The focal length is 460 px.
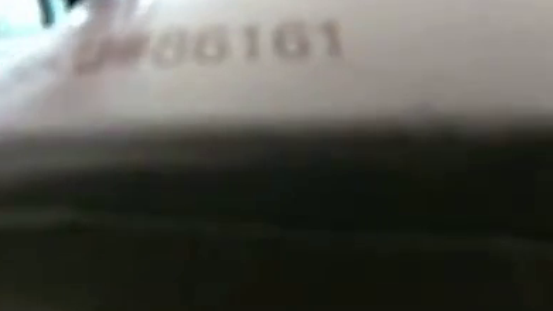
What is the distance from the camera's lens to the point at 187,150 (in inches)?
1.78

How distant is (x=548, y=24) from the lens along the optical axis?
0.05 meters

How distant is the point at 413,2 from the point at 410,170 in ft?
0.07

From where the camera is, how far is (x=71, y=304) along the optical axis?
2.00 inches

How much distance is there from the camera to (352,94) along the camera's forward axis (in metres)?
0.04

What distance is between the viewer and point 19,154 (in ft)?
0.15

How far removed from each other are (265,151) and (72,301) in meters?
0.03

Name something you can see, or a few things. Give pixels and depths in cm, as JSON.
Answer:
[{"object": "cereal box", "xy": [393, 118], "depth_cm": 4.4}]

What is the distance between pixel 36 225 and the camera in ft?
0.15

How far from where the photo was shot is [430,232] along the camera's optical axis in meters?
0.05

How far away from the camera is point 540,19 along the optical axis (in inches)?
1.96

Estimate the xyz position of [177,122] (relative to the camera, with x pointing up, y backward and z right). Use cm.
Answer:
(0.3, -4.5, -1.0)

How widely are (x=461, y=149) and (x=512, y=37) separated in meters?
0.01

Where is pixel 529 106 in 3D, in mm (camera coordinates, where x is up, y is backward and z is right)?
(5, -42, 24)

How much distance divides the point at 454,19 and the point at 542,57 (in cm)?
1.0
